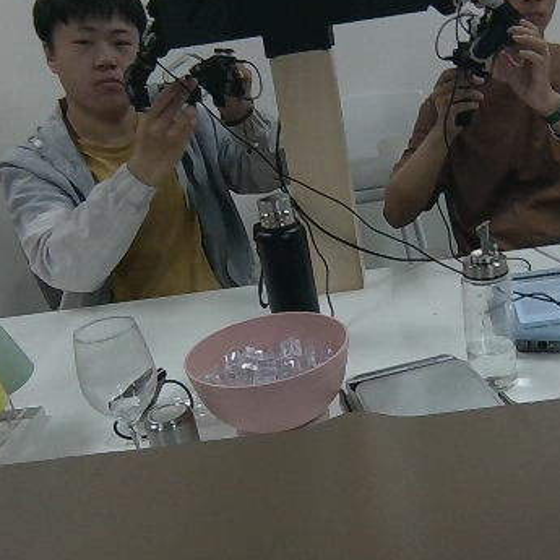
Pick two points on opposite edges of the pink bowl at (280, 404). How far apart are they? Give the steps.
Actual span ≈ 17.0 cm
Opposite edges: (195, 388), (346, 358)
Span in pixels = √((346 − 195)² + (388 − 358)²) = 154 px
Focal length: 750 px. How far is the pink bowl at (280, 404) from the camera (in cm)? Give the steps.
Distance from the camera = focal length × actual span ÷ span in pixels = 750 × 17.0 ÷ 154 = 82.8 cm
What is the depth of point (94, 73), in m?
1.282
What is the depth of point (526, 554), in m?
0.508
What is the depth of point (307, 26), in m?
1.124
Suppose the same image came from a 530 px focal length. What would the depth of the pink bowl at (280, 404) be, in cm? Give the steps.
Distance from the camera = focal length × actual span ÷ span in pixels = 530 × 17.0 ÷ 154 = 58.5 cm
